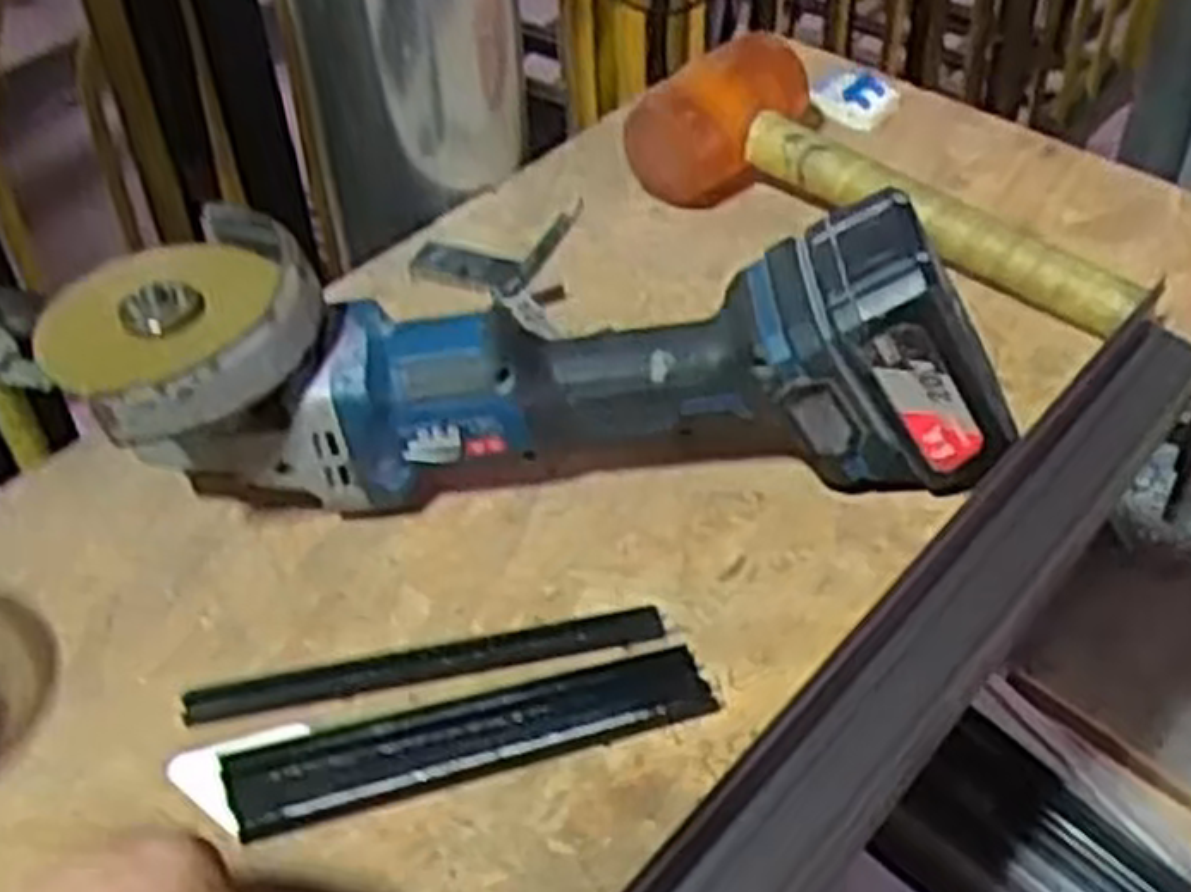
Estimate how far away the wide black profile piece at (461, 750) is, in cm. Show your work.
Edges: (227, 802), (700, 670)
Real size ≈ 18.0 cm
Apparent size = √((700 − 227)² + (802 − 670)²) = 491 px
Focal length ≈ 1360 px
Distance = focal length × real size ÷ apparent size = 1360 × 18.0 ÷ 491 = 49.9 cm
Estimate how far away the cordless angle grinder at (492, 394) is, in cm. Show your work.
Edges: (37, 363), (984, 344)
Real size ≈ 38.9 cm
Apparent size = √((984 − 37)² + (363 − 344)²) = 947 px
Distance = focal length × real size ÷ apparent size = 1360 × 38.9 ÷ 947 = 55.9 cm
